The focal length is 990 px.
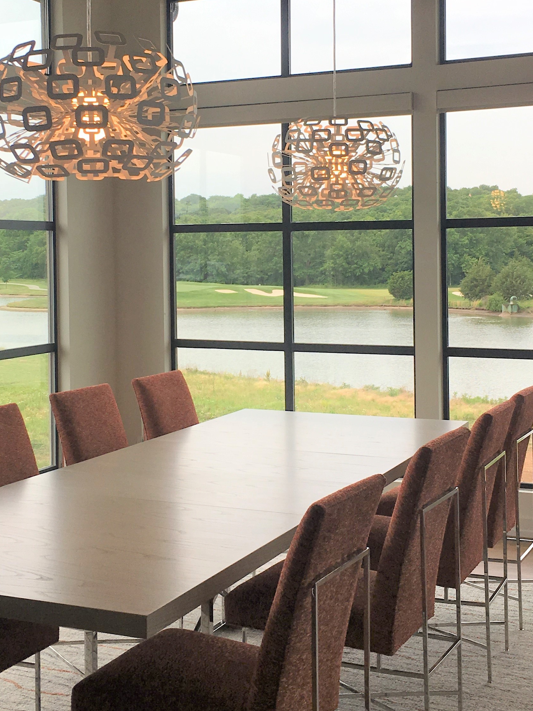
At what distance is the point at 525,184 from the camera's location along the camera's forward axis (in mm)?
5778

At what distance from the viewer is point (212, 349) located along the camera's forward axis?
6.72m

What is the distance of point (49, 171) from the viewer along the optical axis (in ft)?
10.4

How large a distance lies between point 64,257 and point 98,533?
373cm

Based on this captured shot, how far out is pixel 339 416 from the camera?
4835mm

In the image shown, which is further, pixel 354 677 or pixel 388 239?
pixel 388 239

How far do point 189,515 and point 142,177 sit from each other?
112cm

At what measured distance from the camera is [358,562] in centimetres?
258

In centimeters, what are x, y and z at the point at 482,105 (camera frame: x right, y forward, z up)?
(126, 572, 146)

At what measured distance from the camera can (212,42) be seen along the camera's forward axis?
6.47m

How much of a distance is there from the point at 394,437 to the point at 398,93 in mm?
2512

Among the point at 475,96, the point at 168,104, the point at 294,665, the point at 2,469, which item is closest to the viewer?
the point at 294,665

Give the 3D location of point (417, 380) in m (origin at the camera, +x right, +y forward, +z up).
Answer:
(0.91, 6.06, -0.15)

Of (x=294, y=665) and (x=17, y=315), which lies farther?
(x=17, y=315)

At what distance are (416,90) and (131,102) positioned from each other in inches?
124

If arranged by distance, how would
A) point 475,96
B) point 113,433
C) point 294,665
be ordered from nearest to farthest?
point 294,665
point 113,433
point 475,96

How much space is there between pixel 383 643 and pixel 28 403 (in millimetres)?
3754

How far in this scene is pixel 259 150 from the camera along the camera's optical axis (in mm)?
6475

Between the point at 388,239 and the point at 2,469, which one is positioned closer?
the point at 2,469

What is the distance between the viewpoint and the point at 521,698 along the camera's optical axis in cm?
370

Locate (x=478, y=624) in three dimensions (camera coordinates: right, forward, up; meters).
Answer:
(0.88, 4.22, -1.11)

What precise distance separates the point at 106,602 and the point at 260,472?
4.68 ft

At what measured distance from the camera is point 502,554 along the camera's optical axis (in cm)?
456
